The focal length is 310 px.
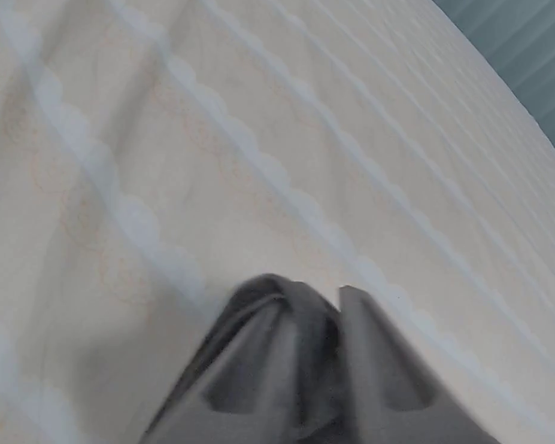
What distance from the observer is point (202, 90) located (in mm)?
177

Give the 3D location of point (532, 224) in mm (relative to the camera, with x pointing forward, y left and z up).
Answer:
(379, -371, -26)

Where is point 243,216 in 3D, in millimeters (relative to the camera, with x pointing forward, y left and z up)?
(164, 17, 3)

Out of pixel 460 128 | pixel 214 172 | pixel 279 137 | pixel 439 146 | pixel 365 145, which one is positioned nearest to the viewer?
pixel 214 172

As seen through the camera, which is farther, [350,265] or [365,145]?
[365,145]

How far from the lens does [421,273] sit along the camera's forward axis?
0.708 feet

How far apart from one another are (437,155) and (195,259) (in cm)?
27.1

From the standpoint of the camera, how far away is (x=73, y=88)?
0.444ft

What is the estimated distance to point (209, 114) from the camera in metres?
0.17

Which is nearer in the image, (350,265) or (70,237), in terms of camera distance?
(70,237)

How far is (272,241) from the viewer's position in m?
0.17

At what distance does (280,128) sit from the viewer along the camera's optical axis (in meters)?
0.20

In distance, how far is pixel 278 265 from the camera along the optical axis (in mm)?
165

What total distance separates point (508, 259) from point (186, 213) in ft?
1.08

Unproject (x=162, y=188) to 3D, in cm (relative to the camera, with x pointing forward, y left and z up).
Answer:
(14.7, 5.5, 1.4)

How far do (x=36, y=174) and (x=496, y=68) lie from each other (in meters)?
1.46

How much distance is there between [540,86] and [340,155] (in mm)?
1341

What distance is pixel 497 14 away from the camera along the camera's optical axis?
85.2cm

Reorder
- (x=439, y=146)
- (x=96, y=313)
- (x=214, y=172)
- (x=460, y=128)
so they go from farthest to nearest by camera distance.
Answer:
1. (x=460, y=128)
2. (x=439, y=146)
3. (x=214, y=172)
4. (x=96, y=313)

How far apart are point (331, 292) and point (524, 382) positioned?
231mm

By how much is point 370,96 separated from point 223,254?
21.6 cm

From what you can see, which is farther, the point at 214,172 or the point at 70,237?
the point at 214,172

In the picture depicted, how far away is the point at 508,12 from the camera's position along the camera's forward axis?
0.82m
